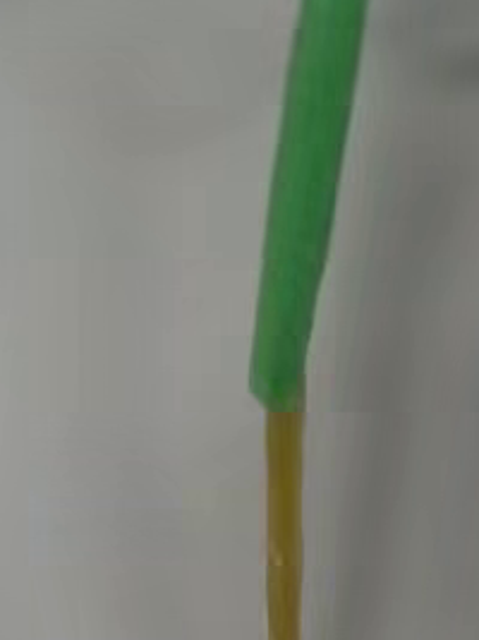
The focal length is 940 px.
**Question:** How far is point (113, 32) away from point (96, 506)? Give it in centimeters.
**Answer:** Roughly 4.2 cm.

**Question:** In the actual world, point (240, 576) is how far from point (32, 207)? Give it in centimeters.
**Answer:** Close to 4.0 cm.

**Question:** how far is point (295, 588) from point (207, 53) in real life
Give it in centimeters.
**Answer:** I get 5.0 cm.

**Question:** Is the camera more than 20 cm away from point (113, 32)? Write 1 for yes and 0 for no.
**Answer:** 0

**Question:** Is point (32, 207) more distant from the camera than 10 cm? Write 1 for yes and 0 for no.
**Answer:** 0

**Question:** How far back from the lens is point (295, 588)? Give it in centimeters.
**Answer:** Roughly 9.1 cm from the viewpoint.

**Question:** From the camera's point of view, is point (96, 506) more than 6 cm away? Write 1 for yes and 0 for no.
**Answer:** 1

